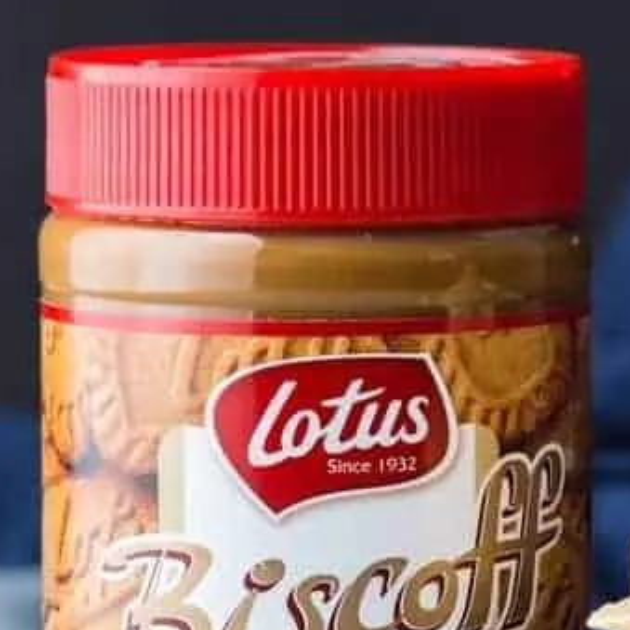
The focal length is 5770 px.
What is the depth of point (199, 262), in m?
0.79
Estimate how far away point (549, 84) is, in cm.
80.5
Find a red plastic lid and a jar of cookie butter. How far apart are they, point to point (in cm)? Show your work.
Red plastic lid: at (315, 136), depth ≈ 78.9 cm
Jar of cookie butter: at (316, 500), depth ≈ 79.7 cm
Offset in the image plane ≈ 5.0 cm
Depth offset = 79.7 - 78.9 = 0.8 cm
Distance = sqrt(offset in the image plane^2 + depth offset^2) = sqrt(5.0^2 + 0.8^2) = 5.1 cm
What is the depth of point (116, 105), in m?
0.80
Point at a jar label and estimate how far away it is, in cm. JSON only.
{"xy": [315, 577], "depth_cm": 79.8}
